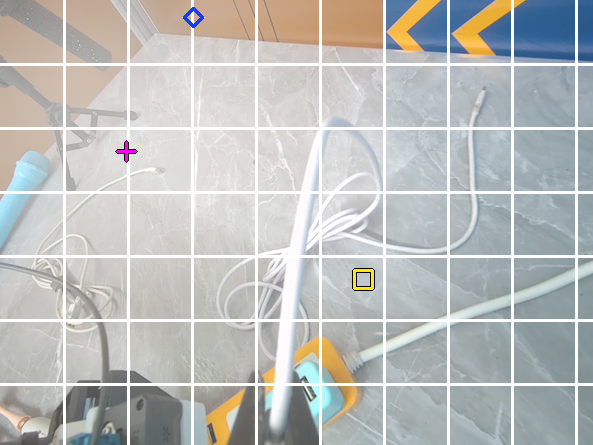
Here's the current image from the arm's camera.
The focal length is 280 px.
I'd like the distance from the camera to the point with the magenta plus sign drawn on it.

484 millimeters

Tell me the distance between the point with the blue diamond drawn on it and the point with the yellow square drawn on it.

640 millimeters

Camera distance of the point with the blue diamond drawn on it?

603 millimeters

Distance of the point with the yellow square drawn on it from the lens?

266 millimeters

